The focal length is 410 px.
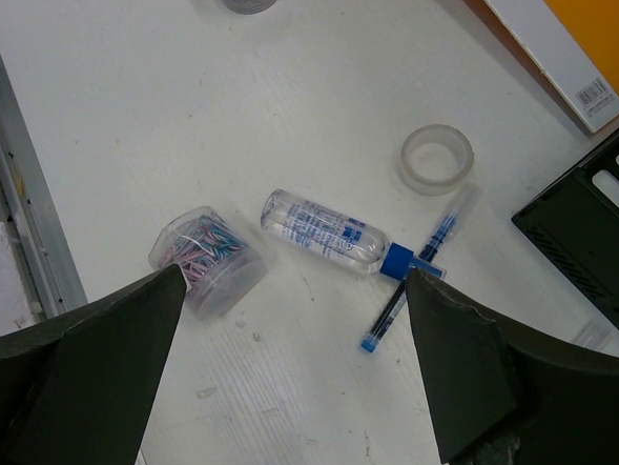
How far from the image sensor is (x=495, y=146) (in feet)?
1.016

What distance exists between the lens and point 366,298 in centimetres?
29.3

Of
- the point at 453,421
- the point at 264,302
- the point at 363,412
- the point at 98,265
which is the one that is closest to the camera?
the point at 453,421

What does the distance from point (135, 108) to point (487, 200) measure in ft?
0.977

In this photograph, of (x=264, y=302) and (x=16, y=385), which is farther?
(x=264, y=302)

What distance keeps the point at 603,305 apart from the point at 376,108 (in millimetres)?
211

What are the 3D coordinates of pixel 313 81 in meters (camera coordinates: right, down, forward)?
(0.003, -0.125, 0.341)

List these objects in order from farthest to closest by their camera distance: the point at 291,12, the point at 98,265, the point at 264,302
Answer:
the point at 291,12 > the point at 98,265 > the point at 264,302

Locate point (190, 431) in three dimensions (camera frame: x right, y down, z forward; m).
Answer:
(-0.082, 0.138, 0.284)

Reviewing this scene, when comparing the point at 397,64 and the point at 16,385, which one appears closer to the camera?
the point at 16,385

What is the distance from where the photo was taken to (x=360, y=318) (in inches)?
11.42

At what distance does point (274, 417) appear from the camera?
0.920 ft

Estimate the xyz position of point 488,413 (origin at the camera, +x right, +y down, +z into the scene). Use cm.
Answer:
(3.7, 3.8, 8.4)

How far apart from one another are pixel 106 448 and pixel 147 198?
0.859ft

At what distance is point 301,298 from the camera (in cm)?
29.8

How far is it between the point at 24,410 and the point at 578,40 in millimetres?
379

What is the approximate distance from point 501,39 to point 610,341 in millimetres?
241

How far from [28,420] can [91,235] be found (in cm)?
29.1

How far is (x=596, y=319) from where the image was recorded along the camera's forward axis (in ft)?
0.895

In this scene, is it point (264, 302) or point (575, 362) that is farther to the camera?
point (264, 302)

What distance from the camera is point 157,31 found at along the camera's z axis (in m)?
0.371

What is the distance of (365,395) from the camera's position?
27.7 cm

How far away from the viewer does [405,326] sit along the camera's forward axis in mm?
285
